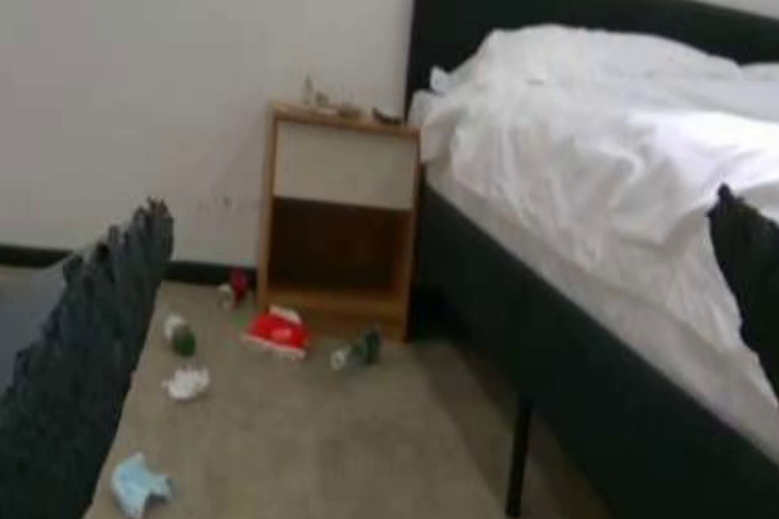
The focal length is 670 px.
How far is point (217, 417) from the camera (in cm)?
131.6
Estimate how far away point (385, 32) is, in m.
2.01
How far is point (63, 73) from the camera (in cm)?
184.2
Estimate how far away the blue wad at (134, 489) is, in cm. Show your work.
Physical span ≈ 7.9 cm
Edge pixels: (118, 506), (154, 470)
Span in pixels = √((154 − 118)² + (506 − 470)²) = 51 px
Distance from the camera = focal length × physical span / span in pixels = 670 × 7.9 / 51 = 103.8 cm
